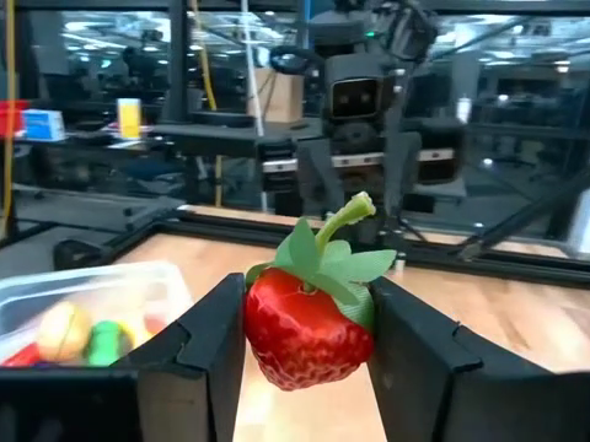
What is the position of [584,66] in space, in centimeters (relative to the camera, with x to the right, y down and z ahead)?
(209.0, -111.8, 301.2)

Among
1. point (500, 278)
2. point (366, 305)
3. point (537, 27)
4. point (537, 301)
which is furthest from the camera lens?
point (537, 27)

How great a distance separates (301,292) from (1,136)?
8.220 feet

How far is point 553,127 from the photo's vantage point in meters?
3.192

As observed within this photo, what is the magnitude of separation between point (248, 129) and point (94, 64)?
117.88 inches

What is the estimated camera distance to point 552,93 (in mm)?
3136

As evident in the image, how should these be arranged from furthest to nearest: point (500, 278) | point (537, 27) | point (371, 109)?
point (537, 27) > point (500, 278) > point (371, 109)

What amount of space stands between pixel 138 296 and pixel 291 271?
0.342m

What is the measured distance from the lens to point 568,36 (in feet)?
9.799

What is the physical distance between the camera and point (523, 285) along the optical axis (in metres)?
0.600

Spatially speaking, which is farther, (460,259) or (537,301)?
(460,259)

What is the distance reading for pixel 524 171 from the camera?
10.983ft

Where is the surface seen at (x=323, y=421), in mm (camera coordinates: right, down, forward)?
(23, 164, 324)

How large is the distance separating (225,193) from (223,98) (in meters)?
0.835

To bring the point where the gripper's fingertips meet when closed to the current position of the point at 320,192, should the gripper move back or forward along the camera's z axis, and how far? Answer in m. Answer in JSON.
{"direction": "forward", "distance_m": 0.256}

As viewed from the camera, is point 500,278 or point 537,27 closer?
point 500,278

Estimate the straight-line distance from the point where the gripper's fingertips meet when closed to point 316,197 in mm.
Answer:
264

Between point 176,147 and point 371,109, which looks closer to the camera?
point 371,109

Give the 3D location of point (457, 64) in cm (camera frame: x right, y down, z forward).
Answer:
(127.7, -123.6, 322.3)

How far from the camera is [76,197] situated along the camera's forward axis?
139.69 inches

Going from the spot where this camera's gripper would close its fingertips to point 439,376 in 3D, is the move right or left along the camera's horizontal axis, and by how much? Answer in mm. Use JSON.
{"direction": "right", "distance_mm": 20}

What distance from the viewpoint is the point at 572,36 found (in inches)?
117.26

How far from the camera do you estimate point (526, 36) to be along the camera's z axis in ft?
10.035

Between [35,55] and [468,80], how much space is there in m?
3.642

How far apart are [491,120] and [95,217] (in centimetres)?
325.8

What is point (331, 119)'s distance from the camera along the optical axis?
1.186 ft

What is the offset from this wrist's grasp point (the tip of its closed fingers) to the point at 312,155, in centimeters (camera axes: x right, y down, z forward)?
(1.2, -7.7, 23.9)
